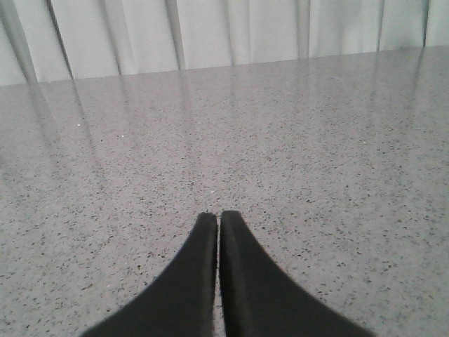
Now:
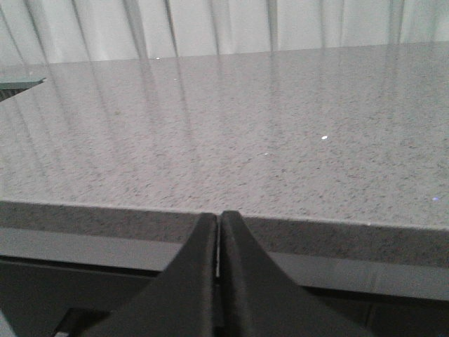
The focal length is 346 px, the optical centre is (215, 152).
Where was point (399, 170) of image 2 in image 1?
[292, 241]
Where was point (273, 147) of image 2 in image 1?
[148, 211]
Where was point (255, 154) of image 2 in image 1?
[122, 224]
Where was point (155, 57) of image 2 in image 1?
[45, 80]
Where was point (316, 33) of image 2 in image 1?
[223, 48]
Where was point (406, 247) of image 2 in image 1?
out of view
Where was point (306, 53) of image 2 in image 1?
[214, 71]
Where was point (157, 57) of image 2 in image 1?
[48, 81]
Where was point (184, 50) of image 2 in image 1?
[79, 70]
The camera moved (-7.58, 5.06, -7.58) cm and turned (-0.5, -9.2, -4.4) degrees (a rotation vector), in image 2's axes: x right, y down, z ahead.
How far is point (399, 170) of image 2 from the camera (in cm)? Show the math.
In image 1: (292, 241)
Lens distortion: small
Corrected for the turn = (292, 241) rotated by (0.5, 9.2, 4.4) degrees = (345, 250)
Parallax in y = 250 - 170 = 80 px
Pixels from centre = 250 - 152 = 98 px
Depth = (focal length * move down - pixels from centre * move ahead) / parallax = (346 * 5.06 - 98 * (-7.58)) / 80 = (1750.76 - (-742.84)) / 80 = 2493.6 / 80 = 31.2 cm
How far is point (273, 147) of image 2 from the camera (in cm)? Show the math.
In image 1: (148, 211)
Lens distortion: small
Corrected for the turn = (148, 211) rotated by (0.5, 9.2, 4.4) degrees = (200, 204)
Parallax in x = 200 - 273 = -73 px
Pixels from centre = 200 - 215 = -15 px
Depth = (focal length * move right - pixels from centre * move ahead) / parallax = (346 * (-7.58) - (-15) * (-7.58)) / (-73) = (-2622.68 - 113.7) / (-73) = -2736.38 / (-73) = 37.5 cm
